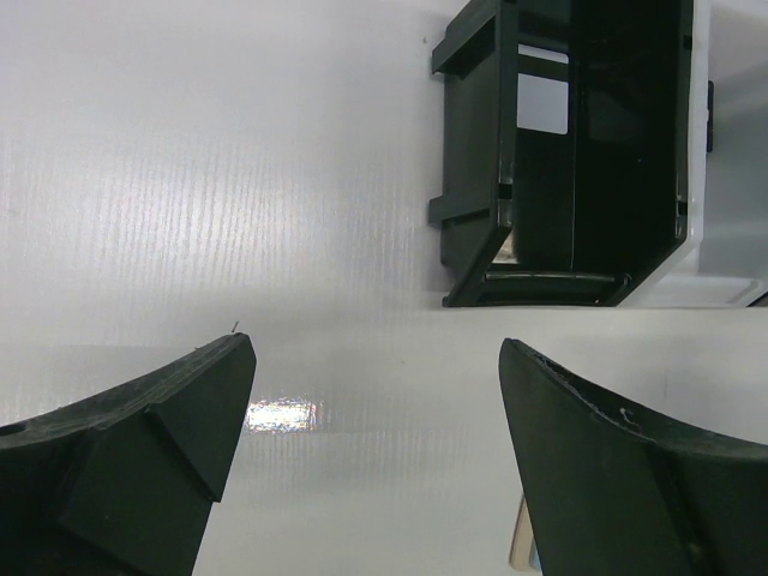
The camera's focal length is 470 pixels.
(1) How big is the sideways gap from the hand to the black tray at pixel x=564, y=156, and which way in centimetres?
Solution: Probably 12.0 centimetres to the right.
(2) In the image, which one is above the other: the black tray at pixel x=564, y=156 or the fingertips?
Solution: In the image, the black tray at pixel x=564, y=156 is above the fingertips.
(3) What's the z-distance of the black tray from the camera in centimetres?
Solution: Somewhere near 31.4 centimetres.
